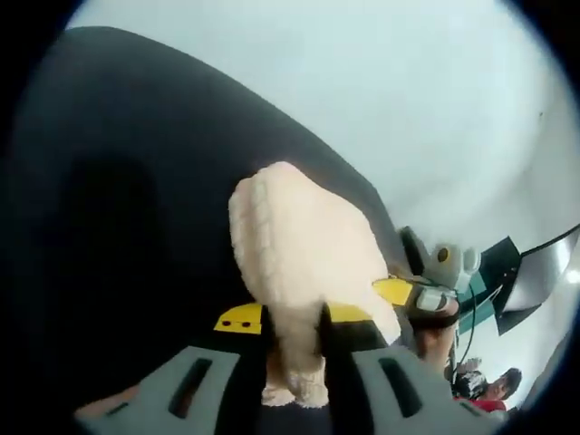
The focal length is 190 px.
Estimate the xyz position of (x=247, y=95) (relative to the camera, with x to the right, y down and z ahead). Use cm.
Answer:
(-9.0, -23.1, 30.6)

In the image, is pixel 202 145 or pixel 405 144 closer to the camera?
pixel 202 145

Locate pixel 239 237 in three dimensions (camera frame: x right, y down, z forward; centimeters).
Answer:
(-3.9, 1.5, 13.1)

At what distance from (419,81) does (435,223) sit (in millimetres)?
971

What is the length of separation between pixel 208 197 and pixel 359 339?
0.467 ft

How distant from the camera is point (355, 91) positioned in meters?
0.38

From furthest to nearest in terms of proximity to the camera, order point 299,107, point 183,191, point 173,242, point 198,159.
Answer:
point 299,107
point 198,159
point 183,191
point 173,242

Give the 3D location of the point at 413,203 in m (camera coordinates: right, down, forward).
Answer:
(0.638, -0.072, 0.893)

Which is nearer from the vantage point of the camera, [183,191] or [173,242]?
[173,242]

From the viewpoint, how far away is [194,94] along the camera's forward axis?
18.8cm

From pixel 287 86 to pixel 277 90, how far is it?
2.4 cm

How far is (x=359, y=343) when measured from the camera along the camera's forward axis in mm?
65

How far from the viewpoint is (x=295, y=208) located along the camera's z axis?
13.9cm

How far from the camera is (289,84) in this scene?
354mm

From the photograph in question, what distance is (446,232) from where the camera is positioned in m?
1.05

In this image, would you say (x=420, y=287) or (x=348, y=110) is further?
(x=348, y=110)

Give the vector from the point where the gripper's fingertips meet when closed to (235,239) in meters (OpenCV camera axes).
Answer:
(-0.041, -0.034, 0.008)

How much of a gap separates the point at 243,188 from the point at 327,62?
365 mm

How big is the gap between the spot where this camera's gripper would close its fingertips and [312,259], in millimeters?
26

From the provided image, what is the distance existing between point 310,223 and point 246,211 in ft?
0.16

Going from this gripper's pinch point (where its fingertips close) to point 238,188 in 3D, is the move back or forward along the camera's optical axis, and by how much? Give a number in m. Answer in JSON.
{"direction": "forward", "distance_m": 0.031}

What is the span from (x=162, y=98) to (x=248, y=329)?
0.759 ft

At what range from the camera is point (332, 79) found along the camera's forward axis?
0.35 meters

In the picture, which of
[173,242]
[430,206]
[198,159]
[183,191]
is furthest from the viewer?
[430,206]

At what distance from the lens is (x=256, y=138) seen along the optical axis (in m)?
0.25

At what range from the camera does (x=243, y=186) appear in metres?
0.15

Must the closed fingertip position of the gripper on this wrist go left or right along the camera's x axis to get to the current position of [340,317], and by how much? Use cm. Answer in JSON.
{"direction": "right", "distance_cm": 2.6}
